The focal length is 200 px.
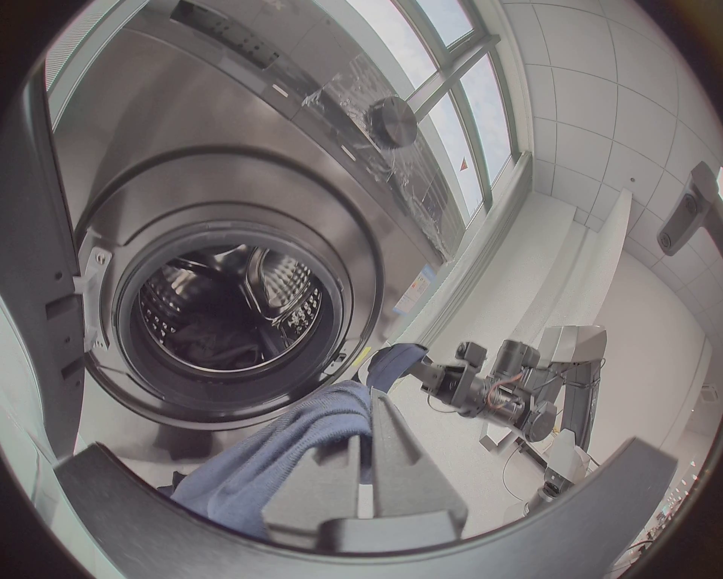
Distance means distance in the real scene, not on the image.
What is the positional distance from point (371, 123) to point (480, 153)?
1.835m

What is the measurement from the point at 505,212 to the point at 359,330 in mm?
2268

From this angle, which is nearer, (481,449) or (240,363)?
(240,363)

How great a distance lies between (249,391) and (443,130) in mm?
1676

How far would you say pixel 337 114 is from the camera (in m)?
0.141

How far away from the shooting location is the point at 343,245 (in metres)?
0.244

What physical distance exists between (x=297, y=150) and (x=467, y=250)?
80.08 inches

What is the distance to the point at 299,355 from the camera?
1.186ft

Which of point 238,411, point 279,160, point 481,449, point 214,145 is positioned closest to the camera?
point 214,145

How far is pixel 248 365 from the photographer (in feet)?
1.120

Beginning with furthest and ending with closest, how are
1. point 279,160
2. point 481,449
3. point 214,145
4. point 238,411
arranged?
point 481,449, point 238,411, point 279,160, point 214,145

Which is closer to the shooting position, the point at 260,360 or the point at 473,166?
the point at 260,360

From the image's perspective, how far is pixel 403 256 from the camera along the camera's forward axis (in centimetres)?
30.7

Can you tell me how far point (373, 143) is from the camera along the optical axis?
17.4cm

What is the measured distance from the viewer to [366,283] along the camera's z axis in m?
0.301

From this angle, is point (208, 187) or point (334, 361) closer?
point (208, 187)

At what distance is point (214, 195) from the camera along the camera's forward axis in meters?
0.137

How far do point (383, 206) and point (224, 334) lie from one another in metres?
0.380

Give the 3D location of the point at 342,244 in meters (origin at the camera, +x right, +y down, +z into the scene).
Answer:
(-0.023, -0.056, 0.241)

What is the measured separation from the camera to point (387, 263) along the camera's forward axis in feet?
0.967

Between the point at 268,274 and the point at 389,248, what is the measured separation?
1.200 feet

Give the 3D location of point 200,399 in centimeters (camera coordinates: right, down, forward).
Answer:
(-25.7, 17.8, 23.2)

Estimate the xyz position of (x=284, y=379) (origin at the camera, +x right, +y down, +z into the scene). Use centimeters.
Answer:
(-14.5, 17.2, 33.7)
